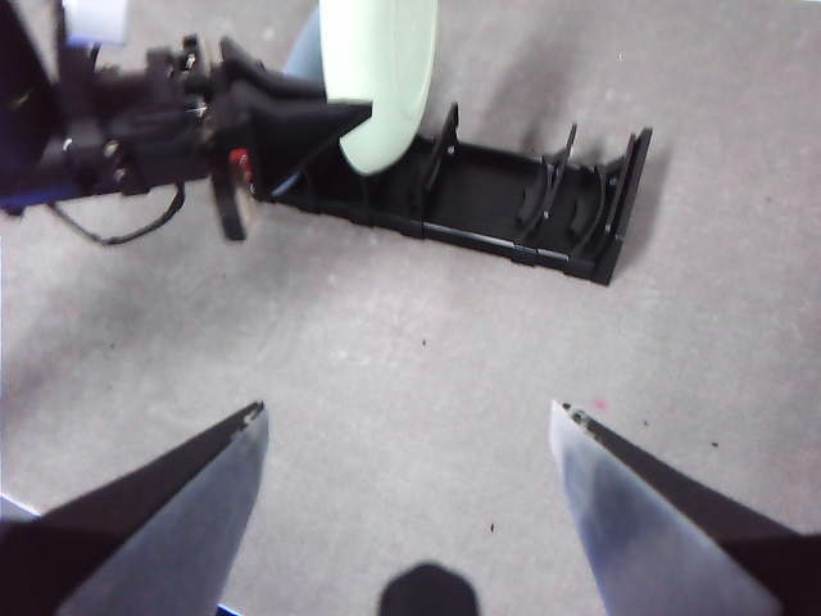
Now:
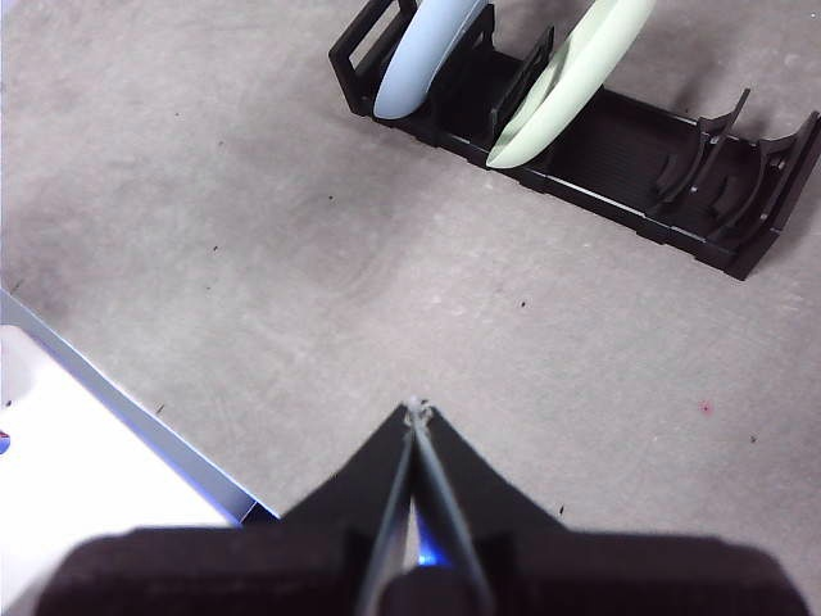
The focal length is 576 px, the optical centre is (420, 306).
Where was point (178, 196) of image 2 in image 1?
[67, 302]
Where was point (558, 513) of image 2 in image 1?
[489, 531]
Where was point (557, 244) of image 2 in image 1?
[444, 283]
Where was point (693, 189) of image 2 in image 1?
[545, 214]
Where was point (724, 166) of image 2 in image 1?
[572, 191]
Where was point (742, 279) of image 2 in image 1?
[606, 284]
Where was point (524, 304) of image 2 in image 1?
[424, 343]
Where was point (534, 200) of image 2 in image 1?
[416, 247]
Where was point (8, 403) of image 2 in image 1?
out of view
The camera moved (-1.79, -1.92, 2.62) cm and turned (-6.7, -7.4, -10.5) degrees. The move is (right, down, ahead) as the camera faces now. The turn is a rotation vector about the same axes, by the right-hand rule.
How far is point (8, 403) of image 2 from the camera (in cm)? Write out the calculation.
In image 1: out of view, so can't triangulate
Depth ≈ 54.1 cm
